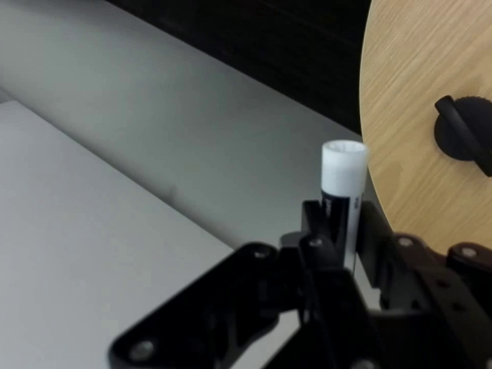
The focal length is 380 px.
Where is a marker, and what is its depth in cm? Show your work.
Location: (344, 152)
Endpoints: (340, 250), (346, 140)
Size in pixels = √((346 − 340)² + (250 − 140)²) = 110 px
True size ≈ 4.5 cm
Distance = focal length × true size / size in pixels = 380 × 4.5 / 110 = 15.5 cm
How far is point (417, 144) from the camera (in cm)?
45.0
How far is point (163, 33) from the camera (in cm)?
132.2
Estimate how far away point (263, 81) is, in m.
1.285
